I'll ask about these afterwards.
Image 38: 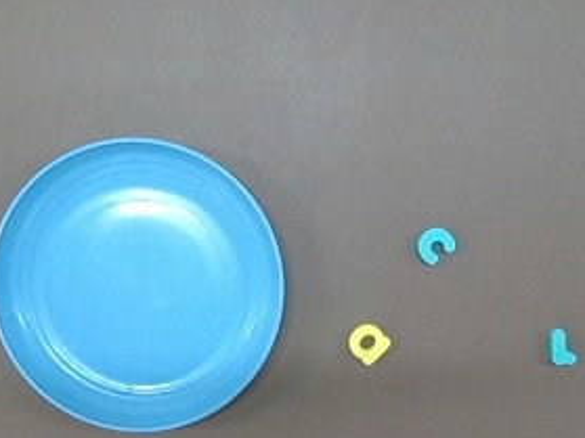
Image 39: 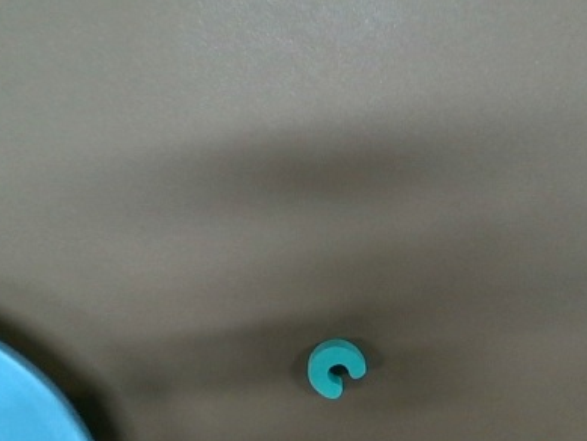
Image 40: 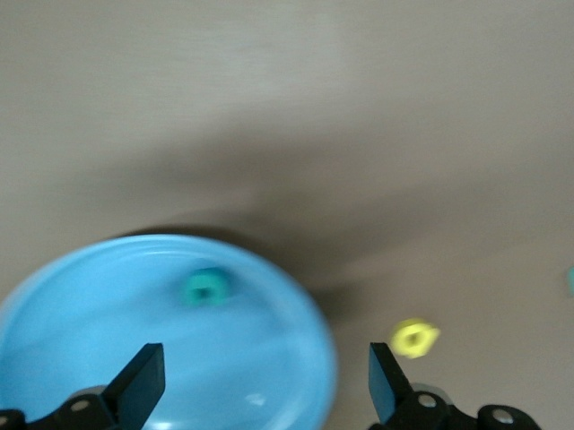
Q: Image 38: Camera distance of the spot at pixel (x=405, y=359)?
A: 22.2 inches.
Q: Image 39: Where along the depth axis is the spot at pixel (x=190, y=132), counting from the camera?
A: 9.5 inches.
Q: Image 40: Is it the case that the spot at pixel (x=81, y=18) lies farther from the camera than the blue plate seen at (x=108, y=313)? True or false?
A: False.
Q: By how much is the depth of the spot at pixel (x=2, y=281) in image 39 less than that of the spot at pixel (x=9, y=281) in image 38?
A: 11.3 inches.
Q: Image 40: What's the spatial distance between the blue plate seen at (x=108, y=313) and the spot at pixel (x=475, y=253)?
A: 9.5 inches.
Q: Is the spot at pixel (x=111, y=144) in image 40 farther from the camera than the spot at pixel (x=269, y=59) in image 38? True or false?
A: False.
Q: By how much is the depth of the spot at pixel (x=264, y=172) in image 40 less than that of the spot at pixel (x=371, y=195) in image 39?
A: 1.6 inches.
